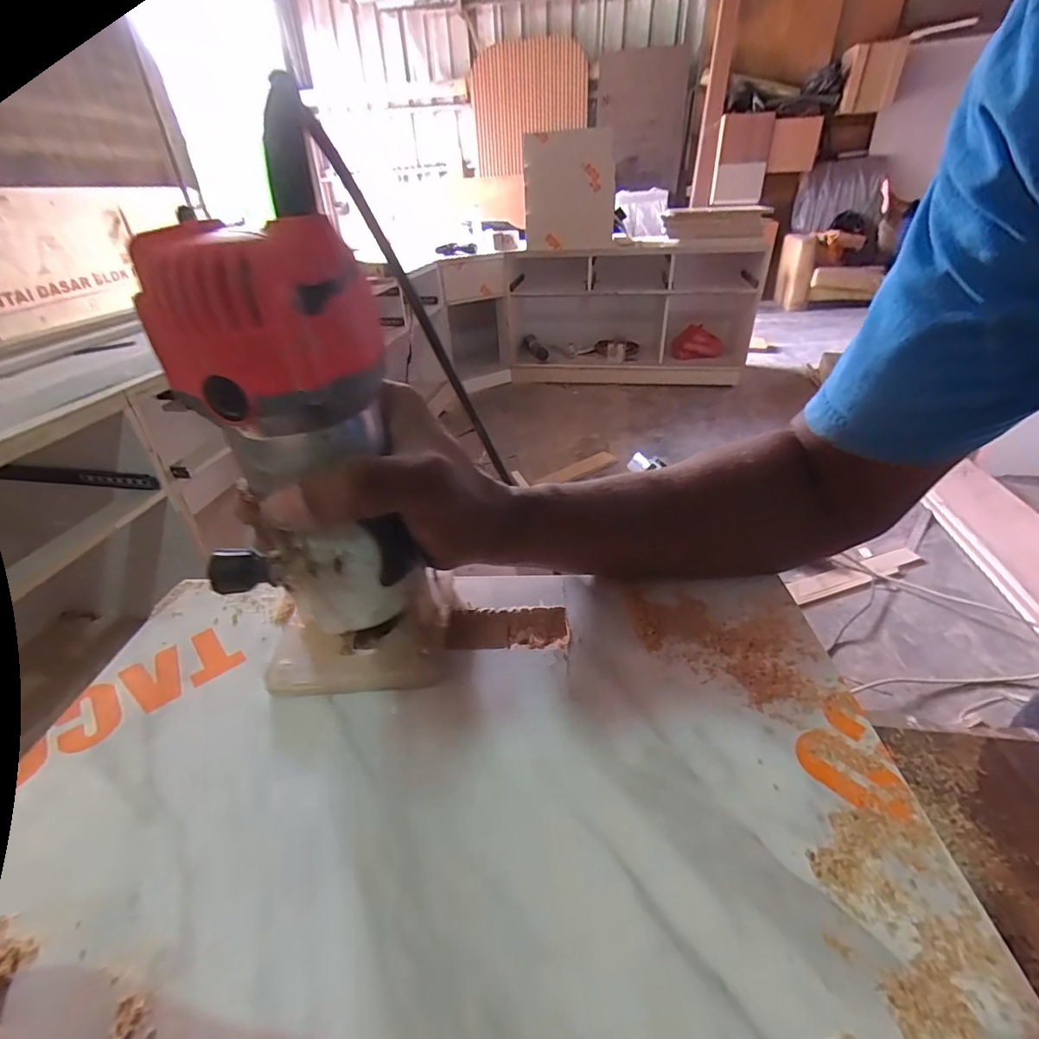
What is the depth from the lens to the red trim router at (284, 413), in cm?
21.6
